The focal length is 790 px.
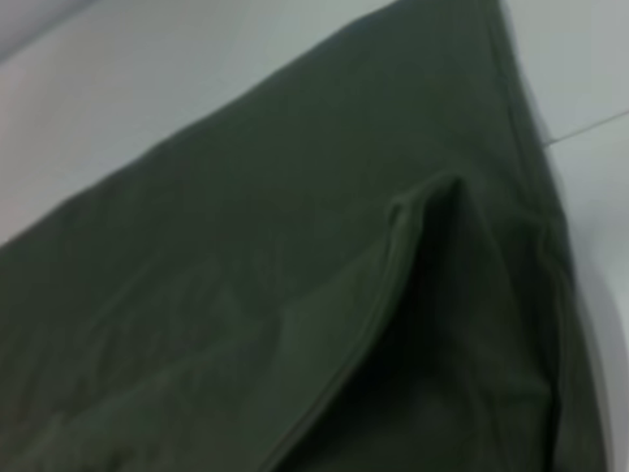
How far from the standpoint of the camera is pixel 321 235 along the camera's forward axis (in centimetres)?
42.9

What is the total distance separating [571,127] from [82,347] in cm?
32.4

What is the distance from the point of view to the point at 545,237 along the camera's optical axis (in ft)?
1.082

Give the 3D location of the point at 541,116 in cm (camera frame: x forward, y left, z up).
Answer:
(38.5, -11.2, 5.9)

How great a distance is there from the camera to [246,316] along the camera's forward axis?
423 mm

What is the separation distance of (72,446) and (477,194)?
260 mm

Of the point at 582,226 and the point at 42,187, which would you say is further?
the point at 42,187

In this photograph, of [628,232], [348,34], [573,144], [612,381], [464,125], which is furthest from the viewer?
[348,34]

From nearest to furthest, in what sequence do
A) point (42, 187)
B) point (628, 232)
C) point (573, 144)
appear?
point (628, 232), point (573, 144), point (42, 187)

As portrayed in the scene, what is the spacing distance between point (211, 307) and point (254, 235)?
0.051 meters

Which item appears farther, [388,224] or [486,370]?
[388,224]

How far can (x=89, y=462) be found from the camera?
42.5 cm

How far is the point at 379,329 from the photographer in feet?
1.158

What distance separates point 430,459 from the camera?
0.296 meters

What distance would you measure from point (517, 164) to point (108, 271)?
0.998 feet

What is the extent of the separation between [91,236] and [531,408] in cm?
40.7

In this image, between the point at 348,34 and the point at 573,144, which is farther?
the point at 348,34

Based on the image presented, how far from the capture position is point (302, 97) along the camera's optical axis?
0.544 m

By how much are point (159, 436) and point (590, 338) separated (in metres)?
0.221

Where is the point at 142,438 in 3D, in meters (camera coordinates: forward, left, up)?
(0.410, 0.087, -0.103)

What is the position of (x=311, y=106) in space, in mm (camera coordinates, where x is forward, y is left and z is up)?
(528, 2, 87)

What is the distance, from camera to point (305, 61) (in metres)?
0.575

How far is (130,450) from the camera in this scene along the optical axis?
1.346ft
